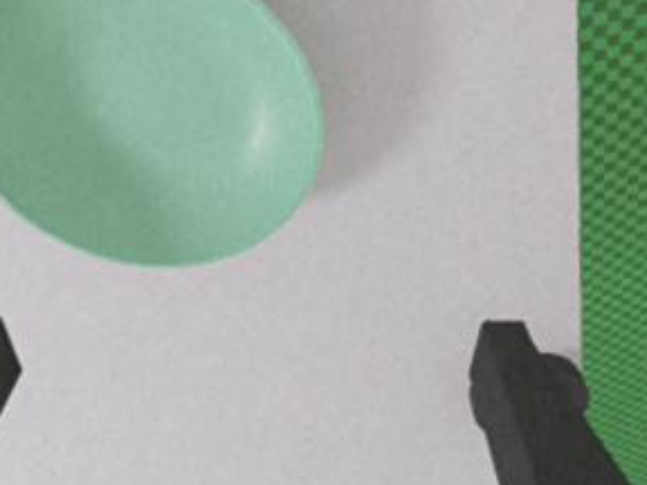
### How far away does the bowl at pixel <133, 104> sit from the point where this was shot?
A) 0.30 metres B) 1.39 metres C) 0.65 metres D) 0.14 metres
A) 0.30 metres

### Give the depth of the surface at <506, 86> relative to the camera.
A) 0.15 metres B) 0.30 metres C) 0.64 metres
B) 0.30 metres

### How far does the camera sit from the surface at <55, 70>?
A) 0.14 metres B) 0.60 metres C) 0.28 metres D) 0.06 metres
C) 0.28 metres

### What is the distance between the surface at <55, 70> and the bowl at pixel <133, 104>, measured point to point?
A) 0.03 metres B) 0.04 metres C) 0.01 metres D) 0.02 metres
B) 0.04 metres

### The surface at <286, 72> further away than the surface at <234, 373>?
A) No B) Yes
A) No

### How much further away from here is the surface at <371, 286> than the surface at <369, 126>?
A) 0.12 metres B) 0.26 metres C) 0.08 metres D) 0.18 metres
C) 0.08 metres

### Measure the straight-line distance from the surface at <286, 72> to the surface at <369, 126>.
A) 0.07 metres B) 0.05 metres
A) 0.07 metres

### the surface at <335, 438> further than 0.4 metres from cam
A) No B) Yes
B) Yes

